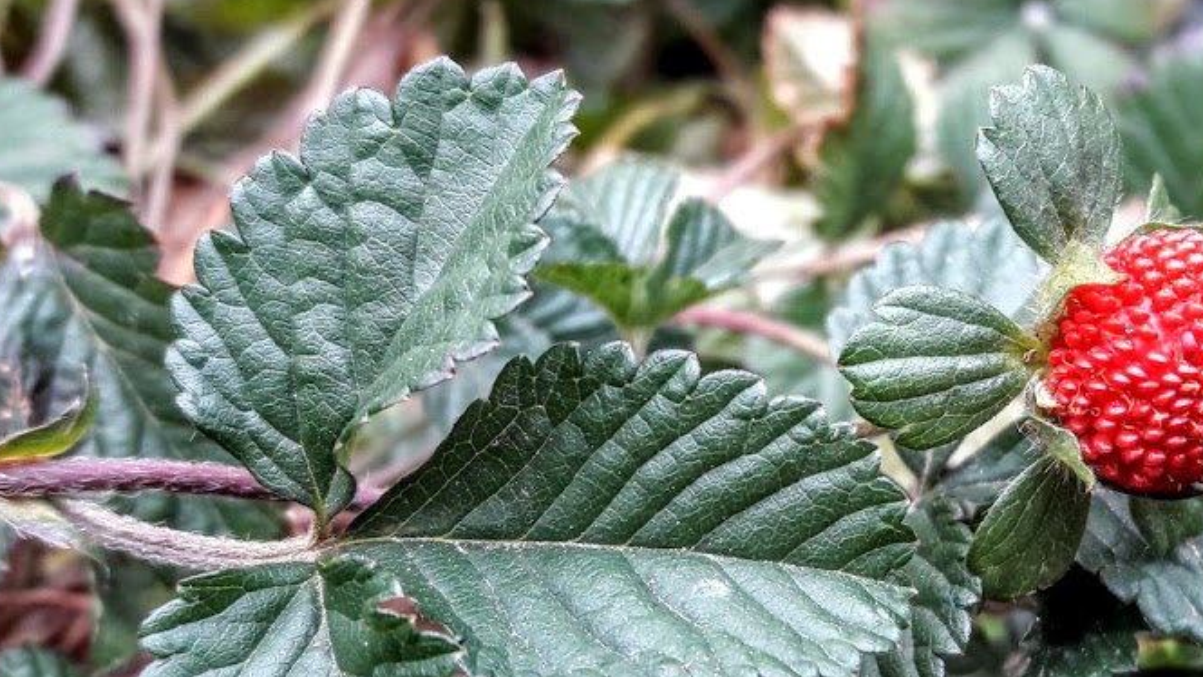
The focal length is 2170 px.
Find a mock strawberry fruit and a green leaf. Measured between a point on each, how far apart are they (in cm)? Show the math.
Mock strawberry fruit: at (1176, 362), depth ≈ 10.0 cm
Green leaf: at (646, 534), depth ≈ 10.4 cm
Difference in the image plane ≈ 2.6 cm
Depth difference = 10.4 - 10.0 = 0.4 cm
Distance = sqrt(difference in the image plane^2 + depth difference^2) = sqrt(2.6^2 + 0.4^2) = 2.6 cm
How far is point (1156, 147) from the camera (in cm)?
14.2
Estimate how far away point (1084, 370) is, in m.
0.10
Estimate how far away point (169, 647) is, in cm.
9.9
